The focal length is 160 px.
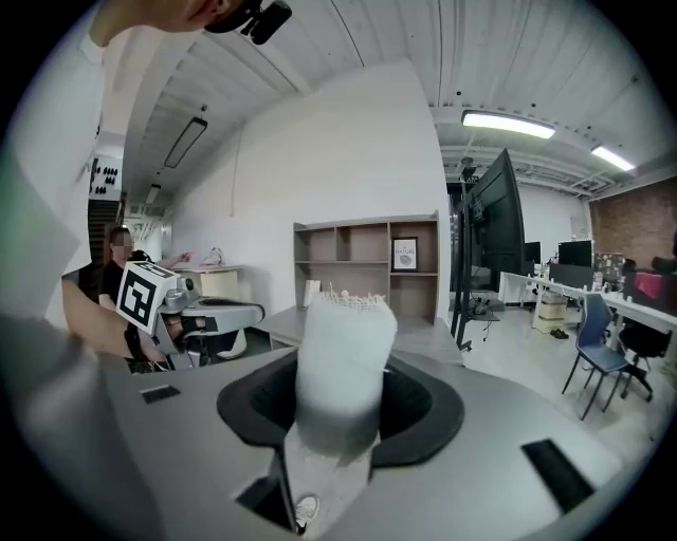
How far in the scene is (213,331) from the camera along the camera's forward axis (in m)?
0.161

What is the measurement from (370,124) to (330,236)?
0.881m

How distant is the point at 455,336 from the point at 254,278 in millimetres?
2049

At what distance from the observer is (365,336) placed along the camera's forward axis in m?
0.065

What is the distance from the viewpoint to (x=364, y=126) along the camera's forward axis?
0.917m

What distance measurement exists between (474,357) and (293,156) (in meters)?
2.700

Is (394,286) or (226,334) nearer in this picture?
(226,334)

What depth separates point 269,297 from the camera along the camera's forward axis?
1369 millimetres

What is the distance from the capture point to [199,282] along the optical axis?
100.9 centimetres

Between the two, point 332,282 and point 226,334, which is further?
point 332,282

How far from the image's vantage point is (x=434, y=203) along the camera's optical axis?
2.702 feet

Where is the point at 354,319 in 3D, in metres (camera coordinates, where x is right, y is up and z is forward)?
(0.006, -0.022, 0.067)

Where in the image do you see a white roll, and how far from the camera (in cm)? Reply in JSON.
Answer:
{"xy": [344, 343], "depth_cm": 6.5}

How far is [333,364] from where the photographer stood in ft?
0.212

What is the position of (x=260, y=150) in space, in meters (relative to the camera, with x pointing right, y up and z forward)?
(-0.814, 1.223, 1.312)

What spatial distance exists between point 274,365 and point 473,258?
1.566m

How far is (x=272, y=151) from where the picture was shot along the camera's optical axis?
1250 millimetres

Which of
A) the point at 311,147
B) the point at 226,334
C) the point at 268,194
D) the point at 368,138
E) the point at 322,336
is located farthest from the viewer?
the point at 268,194
